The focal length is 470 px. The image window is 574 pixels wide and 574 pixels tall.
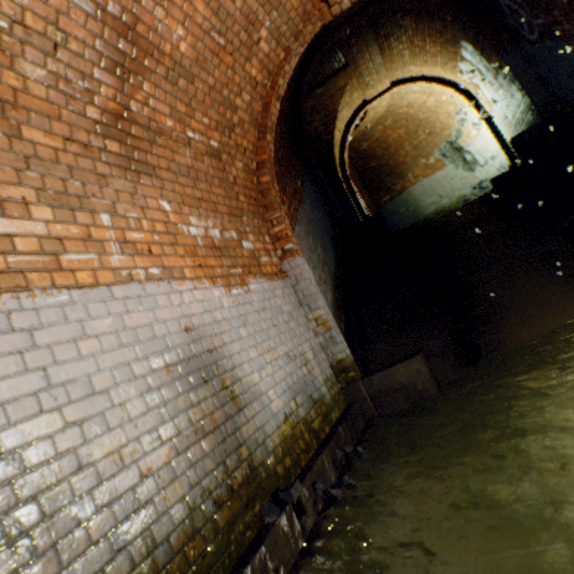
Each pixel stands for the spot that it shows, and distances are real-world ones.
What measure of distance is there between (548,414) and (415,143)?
604 inches

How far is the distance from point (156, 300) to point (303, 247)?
417cm

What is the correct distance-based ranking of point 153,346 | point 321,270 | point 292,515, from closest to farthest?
point 153,346 → point 292,515 → point 321,270

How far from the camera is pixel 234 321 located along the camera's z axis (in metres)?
3.82

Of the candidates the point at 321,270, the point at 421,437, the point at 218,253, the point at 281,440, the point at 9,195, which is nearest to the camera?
the point at 9,195

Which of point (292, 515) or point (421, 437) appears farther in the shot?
point (421, 437)

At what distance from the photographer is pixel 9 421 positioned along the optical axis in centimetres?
174

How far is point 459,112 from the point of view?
12.4 ft

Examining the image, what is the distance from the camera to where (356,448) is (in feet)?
14.1

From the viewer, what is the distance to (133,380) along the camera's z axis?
8.04 feet

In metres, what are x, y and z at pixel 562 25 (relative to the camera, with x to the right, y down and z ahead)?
(3.91, -3.75, 6.93)

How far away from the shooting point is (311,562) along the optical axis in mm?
2755

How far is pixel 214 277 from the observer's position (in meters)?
3.83

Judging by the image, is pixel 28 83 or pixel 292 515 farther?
pixel 292 515

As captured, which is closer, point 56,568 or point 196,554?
point 56,568

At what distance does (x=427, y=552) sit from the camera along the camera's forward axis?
2.86 metres

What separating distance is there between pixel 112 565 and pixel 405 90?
16271mm

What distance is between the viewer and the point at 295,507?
3133 mm

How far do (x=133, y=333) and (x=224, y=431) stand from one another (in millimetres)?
891

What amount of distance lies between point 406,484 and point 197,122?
3531 millimetres

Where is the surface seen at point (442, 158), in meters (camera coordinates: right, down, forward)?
(5.65, -4.80, 17.74)

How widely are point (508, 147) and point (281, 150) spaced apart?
862 cm

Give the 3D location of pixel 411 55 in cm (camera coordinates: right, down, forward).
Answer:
(335, -638, 1299)
